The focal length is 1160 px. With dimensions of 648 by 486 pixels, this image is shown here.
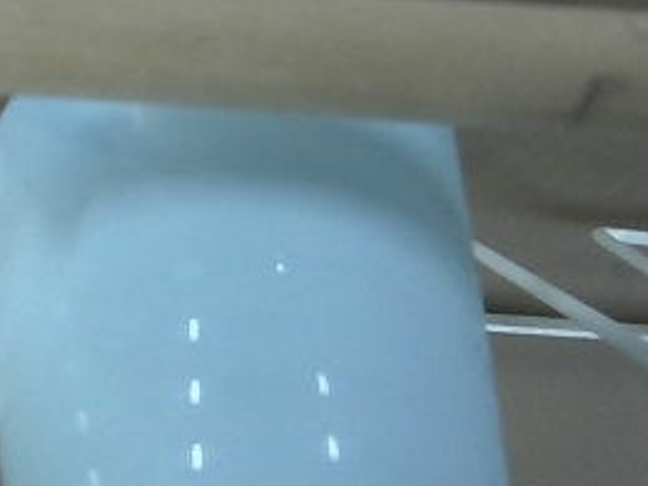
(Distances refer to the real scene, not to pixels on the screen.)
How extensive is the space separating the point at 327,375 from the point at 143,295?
0.025 meters

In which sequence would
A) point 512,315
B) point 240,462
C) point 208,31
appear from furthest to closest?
point 512,315
point 240,462
point 208,31

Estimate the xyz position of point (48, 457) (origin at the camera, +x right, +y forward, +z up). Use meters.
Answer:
(-0.035, 0.148, -0.027)

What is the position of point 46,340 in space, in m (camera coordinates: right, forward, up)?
(-0.036, 0.150, -0.013)

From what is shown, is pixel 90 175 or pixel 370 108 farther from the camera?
pixel 90 175

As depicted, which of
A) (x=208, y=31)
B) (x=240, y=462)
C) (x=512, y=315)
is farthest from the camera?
(x=512, y=315)

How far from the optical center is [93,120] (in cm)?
15.0

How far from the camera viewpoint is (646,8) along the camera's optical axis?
298 millimetres

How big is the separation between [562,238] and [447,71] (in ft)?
0.631

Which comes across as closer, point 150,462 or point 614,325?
point 150,462

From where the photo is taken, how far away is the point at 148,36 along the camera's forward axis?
0.113 metres

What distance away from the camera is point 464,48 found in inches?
4.65

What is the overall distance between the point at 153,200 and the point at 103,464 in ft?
0.110

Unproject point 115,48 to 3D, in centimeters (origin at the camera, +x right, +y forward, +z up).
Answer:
(-2.1, 11.3, 1.9)

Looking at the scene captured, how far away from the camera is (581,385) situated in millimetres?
312

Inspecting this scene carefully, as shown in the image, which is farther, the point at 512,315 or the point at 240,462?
the point at 512,315

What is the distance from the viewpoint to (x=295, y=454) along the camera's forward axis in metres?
0.142

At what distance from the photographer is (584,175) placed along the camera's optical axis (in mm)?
302

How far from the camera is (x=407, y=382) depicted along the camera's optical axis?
0.148 meters

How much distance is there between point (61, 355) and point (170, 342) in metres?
0.016

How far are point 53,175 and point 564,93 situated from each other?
0.068 metres

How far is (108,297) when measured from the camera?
5.79 inches

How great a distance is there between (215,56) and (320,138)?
3.7 centimetres
